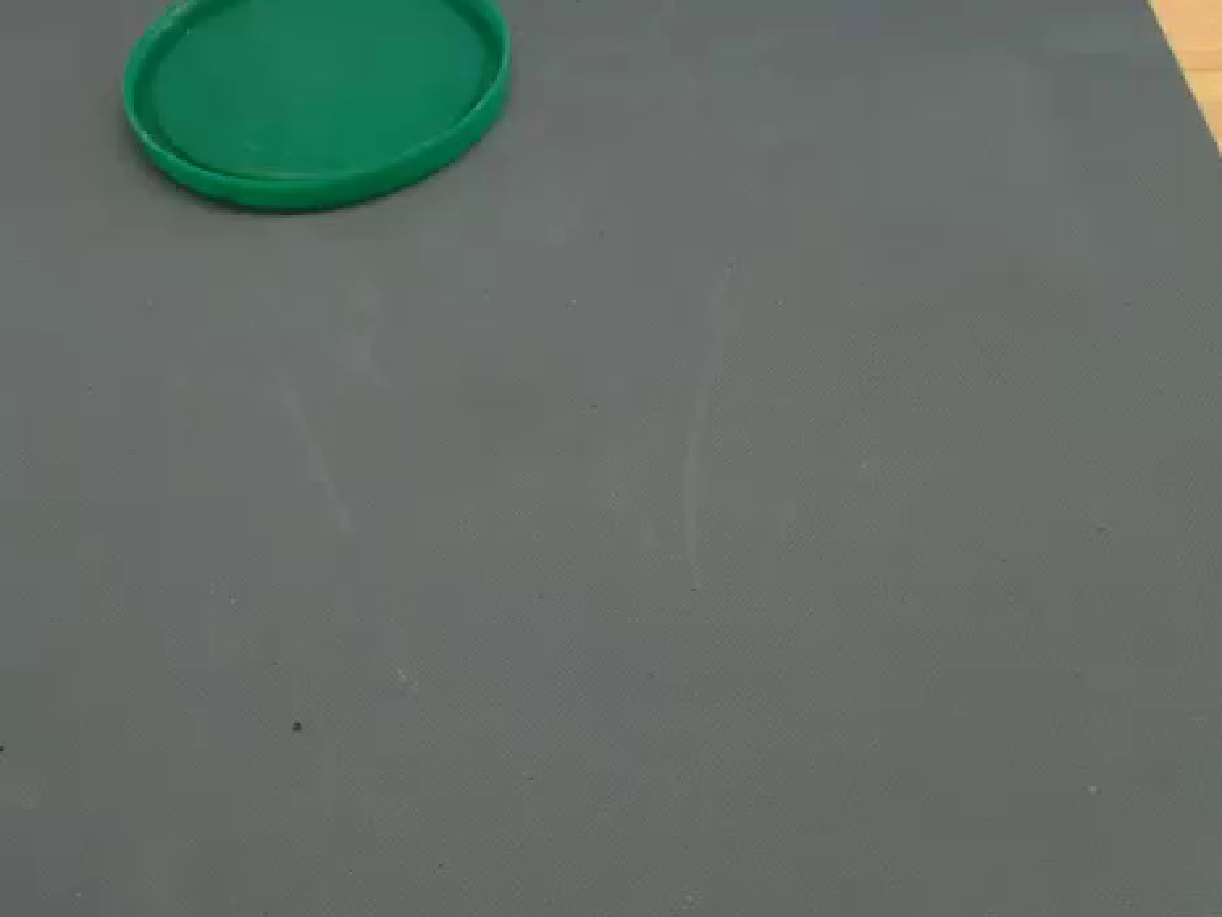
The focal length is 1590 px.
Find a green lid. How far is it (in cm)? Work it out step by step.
Location: (319, 98)
Edge pixels: (122, 103), (503, 103)
Size in the image = 503 - 122 = 381 px
True size ≈ 8.9 cm
Distance = focal length * true size / size in the image = 1590 * 8.9 / 381 = 37.1 cm
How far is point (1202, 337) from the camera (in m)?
0.302
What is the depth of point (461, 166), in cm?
35.4
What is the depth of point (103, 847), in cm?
25.7
